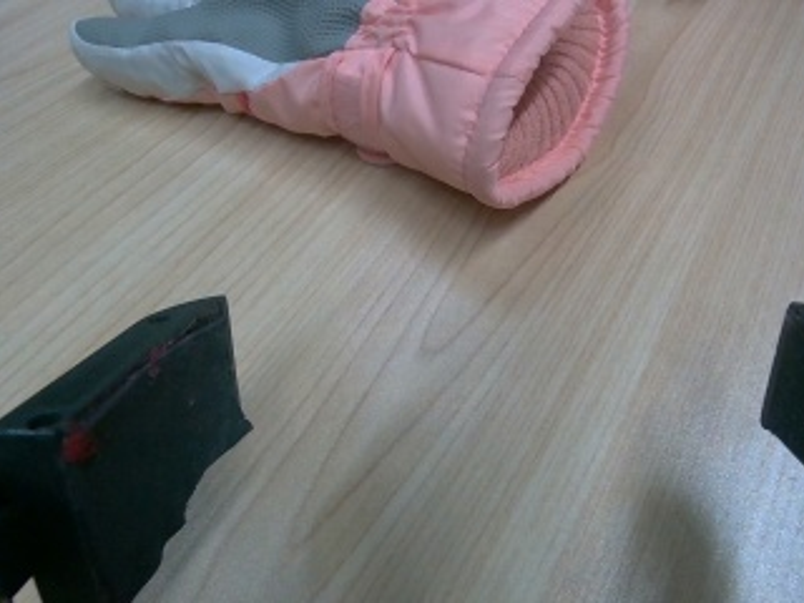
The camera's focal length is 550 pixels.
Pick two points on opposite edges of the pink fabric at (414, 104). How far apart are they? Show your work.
True size ≈ 12.7 cm
Endpoints: (224, 104), (609, 104)
Size in the image = 609 − 224 = 385 px
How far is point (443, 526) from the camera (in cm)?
10.8
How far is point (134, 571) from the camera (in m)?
0.066
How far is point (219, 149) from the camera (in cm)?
18.5
